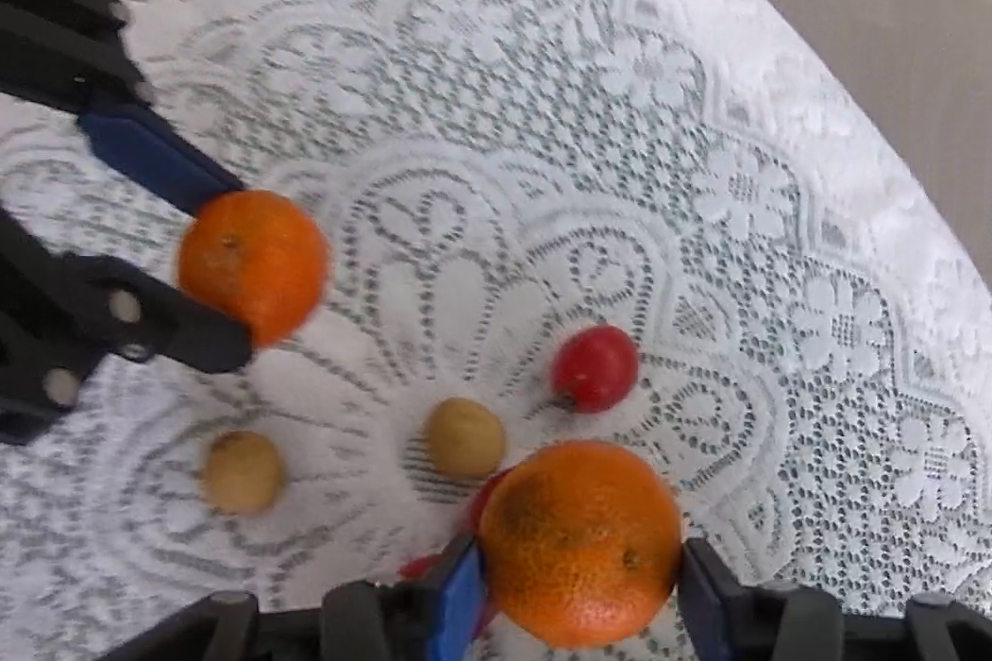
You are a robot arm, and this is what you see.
From the image, the width of the red tomato at (595, 369) is estimated at 1 inch.
From the image, the width of the small tan fruit at (463, 433) is estimated at 1 inch.
The orange at (580, 535) has a depth from the camera of 5 inches.
